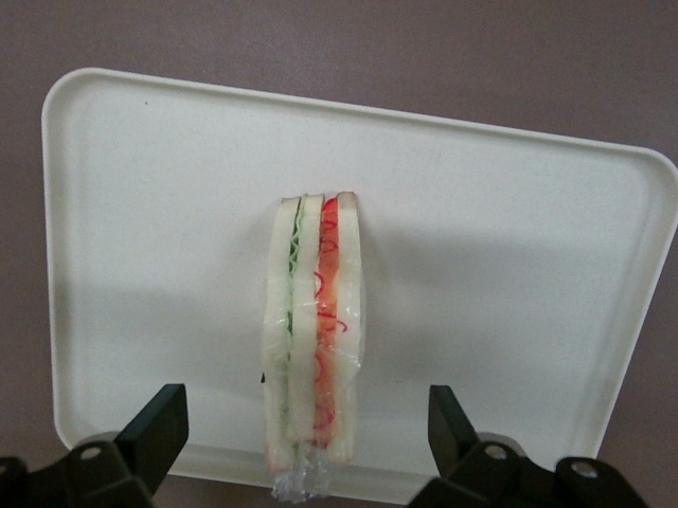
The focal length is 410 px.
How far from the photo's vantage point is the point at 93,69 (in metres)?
0.237

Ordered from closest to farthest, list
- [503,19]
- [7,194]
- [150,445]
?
[150,445] → [503,19] → [7,194]

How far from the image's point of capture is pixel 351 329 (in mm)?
189

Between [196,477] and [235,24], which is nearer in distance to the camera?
[235,24]

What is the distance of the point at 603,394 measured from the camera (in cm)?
28.2

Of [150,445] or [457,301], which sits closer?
[150,445]

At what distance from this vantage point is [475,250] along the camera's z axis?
0.260 m

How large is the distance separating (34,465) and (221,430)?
5.84 inches

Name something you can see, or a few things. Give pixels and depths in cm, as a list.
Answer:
- sandwich (315, 339): 18.8 cm
- tray (160, 212): 25.9 cm

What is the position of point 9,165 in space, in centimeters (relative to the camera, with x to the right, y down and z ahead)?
(-20.8, -5.9, 25.5)

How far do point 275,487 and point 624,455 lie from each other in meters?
0.258

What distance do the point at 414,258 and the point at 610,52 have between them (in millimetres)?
160

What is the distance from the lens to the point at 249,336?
0.278m

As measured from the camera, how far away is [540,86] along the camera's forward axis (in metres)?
0.236

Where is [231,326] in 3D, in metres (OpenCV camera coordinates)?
(-0.074, 0.045, 0.276)

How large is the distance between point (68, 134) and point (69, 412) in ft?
0.631

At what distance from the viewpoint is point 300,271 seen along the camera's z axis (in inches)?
7.95

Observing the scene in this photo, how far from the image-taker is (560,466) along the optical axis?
9.8 cm
